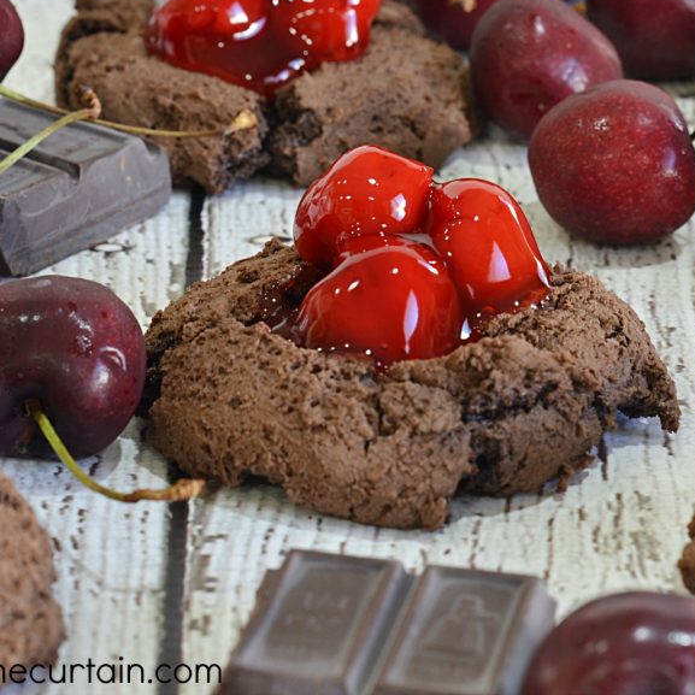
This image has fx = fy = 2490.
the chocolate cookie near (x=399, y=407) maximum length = 67 millimeters
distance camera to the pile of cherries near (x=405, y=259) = 319 millimeters
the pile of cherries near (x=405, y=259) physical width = 36 millimeters
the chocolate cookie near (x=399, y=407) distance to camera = 311 millimeters
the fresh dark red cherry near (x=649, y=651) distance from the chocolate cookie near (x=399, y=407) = 61 millimeters
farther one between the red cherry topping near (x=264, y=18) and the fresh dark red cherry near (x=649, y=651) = the red cherry topping
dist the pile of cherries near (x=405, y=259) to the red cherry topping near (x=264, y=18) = 94 millimeters
